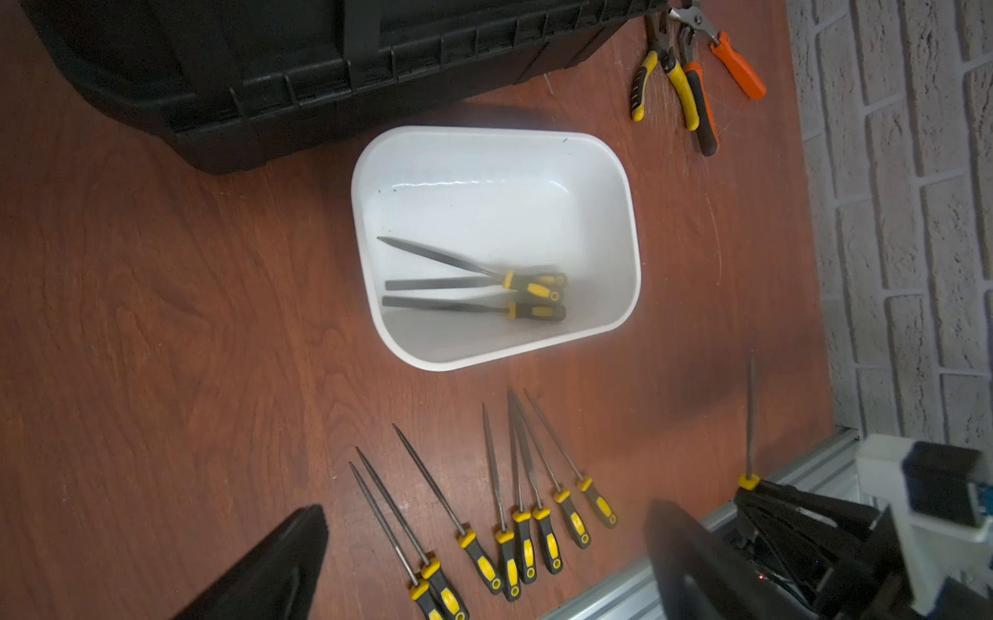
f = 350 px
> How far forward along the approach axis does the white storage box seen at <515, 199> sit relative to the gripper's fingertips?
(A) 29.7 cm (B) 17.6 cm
A
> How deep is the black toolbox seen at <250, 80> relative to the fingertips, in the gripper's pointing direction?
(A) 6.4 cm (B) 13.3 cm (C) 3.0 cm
B
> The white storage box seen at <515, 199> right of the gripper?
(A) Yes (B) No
A
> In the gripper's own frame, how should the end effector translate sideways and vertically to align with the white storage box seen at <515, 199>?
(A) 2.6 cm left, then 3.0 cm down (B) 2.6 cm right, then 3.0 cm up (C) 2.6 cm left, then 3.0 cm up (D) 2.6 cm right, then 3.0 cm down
B
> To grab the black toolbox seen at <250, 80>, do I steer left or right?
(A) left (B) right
A
